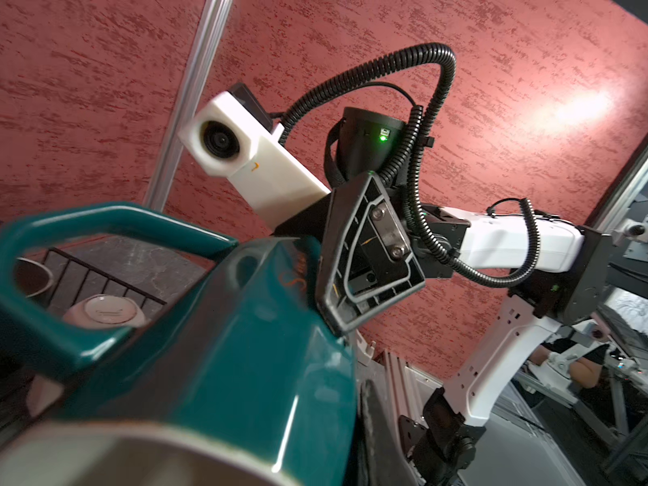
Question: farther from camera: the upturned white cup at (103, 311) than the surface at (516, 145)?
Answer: No.

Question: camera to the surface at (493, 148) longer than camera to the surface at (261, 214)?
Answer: Yes.

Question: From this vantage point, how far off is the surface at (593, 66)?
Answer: 0.564 meters.

